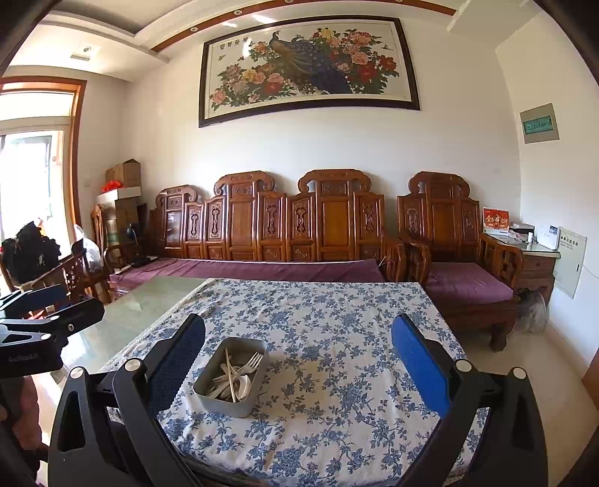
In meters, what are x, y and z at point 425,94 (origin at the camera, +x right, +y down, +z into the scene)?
(0.988, -1.228, 1.272)

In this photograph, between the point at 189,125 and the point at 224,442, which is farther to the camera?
the point at 189,125

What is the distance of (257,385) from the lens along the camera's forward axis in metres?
0.428

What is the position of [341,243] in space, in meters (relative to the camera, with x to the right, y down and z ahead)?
(0.300, -0.064, 1.592)

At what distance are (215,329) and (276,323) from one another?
0.198 meters

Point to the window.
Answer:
[29,168]

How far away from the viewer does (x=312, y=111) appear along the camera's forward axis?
1.501 meters

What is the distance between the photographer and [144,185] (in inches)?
76.19

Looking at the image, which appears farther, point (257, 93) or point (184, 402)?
point (257, 93)

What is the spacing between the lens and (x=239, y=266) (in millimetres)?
1605

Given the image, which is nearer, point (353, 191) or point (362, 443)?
point (362, 443)

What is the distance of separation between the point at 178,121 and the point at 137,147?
61.4 cm

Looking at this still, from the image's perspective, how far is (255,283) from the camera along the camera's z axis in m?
1.020

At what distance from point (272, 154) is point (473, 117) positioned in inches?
67.13

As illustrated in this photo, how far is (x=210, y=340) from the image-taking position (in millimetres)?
615

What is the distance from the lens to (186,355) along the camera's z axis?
0.299 ft

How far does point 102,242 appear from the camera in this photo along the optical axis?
1504 mm

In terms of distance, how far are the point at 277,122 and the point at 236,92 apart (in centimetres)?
49.1
